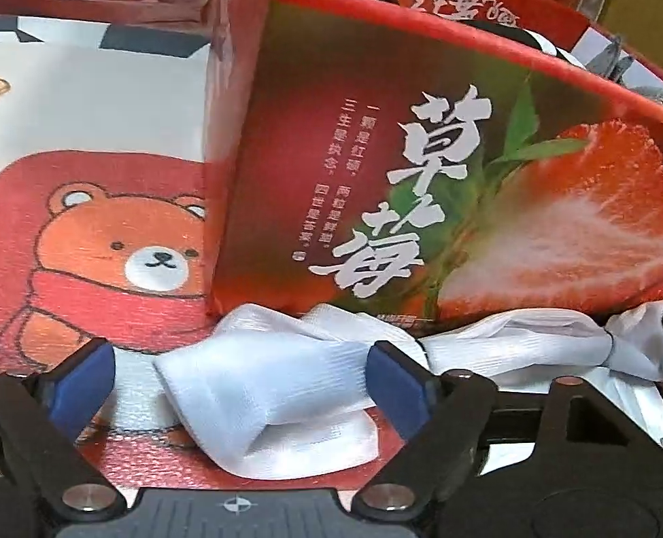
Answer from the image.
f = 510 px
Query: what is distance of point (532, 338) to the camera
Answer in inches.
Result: 7.8 in.
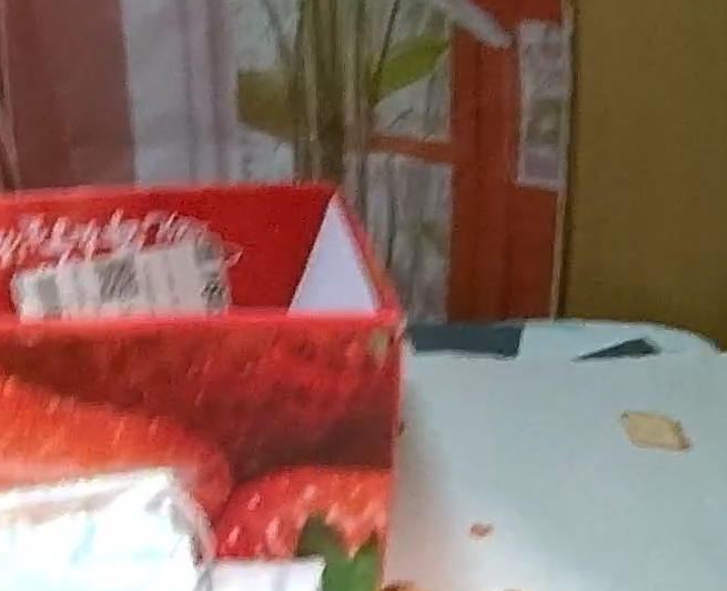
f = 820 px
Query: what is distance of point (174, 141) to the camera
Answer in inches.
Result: 29.4 in.
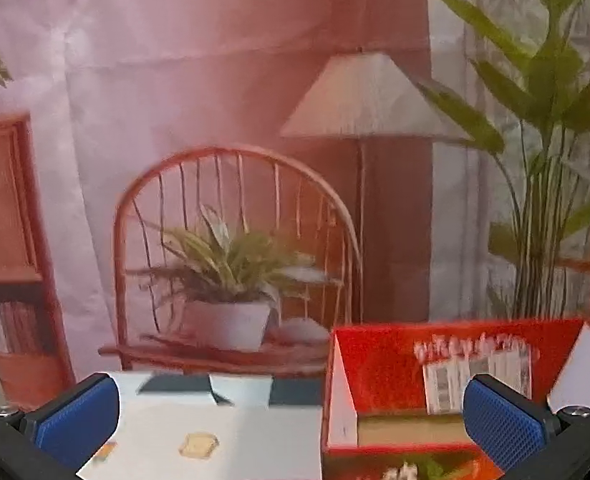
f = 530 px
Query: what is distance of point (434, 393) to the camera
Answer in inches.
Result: 23.1 in.
